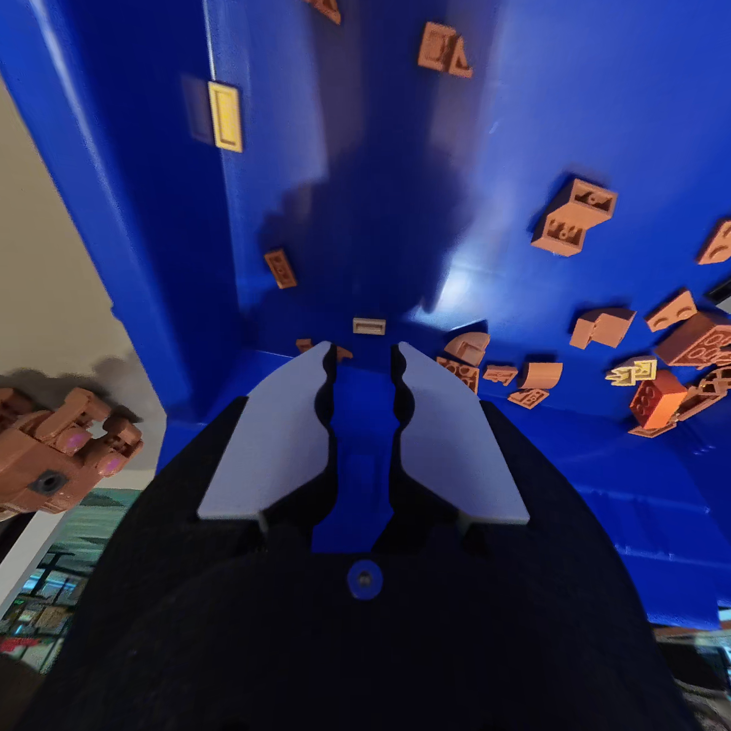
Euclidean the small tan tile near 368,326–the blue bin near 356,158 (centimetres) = 7.1
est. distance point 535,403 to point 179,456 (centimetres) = 17.9
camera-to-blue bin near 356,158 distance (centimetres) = 10.3
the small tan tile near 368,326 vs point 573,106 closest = point 573,106
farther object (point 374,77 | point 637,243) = point 637,243
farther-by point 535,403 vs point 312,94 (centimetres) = 8.8
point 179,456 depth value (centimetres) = 7.5
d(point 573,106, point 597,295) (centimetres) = 7.4
